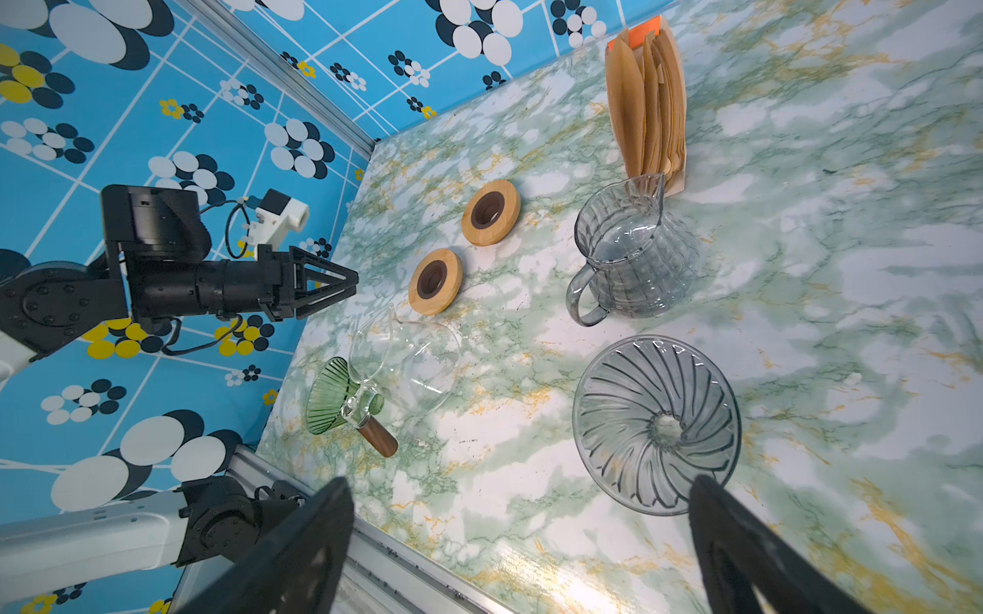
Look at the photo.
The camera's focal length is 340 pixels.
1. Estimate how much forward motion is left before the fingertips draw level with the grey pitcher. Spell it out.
two hundred two millimetres
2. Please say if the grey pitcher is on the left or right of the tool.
right
